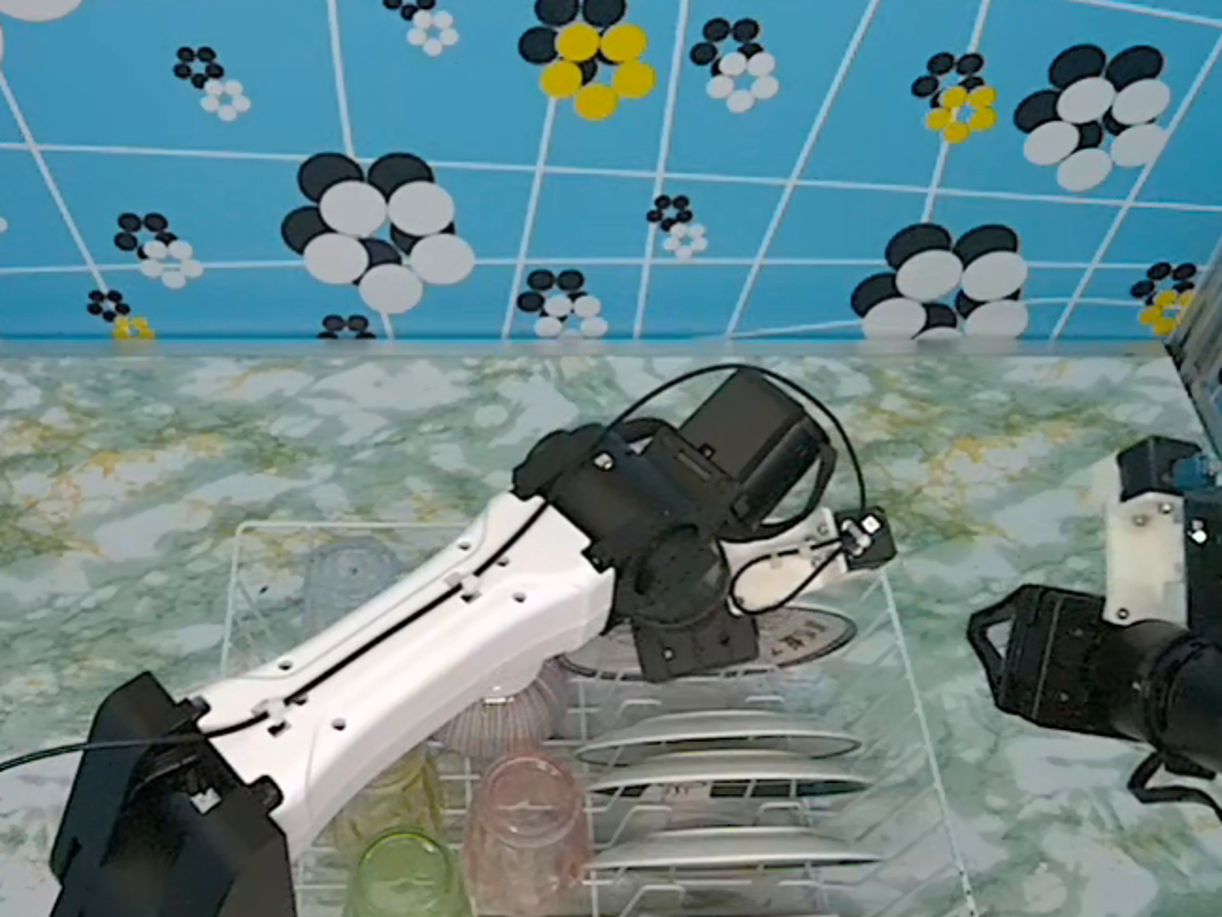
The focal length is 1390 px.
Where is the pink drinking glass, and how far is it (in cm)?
(511, 844), 82.2 cm
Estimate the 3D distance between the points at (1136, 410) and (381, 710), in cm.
90.0
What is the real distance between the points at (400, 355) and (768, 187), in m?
0.348
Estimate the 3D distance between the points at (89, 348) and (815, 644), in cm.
68.6
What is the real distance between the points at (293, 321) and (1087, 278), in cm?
69.7
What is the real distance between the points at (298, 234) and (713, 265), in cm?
35.9
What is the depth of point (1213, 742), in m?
0.583
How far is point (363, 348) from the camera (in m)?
1.261
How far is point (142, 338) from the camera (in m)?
1.269
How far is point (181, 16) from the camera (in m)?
1.017
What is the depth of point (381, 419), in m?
1.183
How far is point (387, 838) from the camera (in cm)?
81.4
